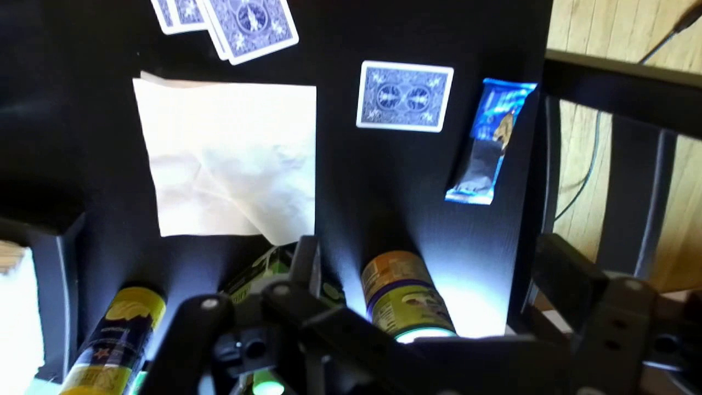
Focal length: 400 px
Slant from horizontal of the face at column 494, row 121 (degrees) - 6 degrees
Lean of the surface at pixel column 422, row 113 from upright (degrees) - 90 degrees
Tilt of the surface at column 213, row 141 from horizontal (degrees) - 4 degrees
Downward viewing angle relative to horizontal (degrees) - 61 degrees
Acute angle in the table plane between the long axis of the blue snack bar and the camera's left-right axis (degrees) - 81 degrees
